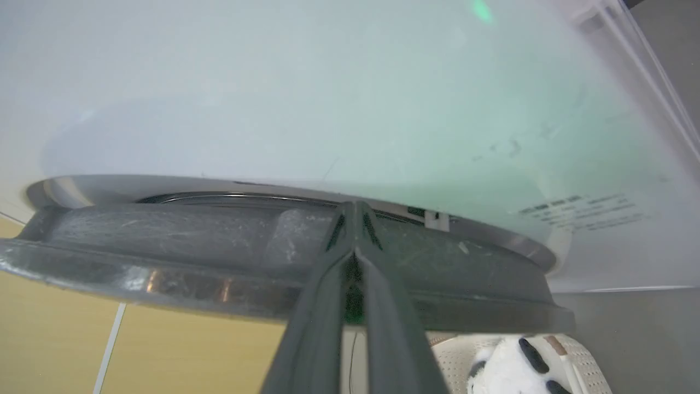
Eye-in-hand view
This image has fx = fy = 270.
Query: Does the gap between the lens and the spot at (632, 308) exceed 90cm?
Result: No.
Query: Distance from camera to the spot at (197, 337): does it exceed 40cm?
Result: Yes.
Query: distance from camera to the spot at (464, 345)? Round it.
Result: 52cm.
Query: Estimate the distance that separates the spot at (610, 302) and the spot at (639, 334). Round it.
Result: 5cm.
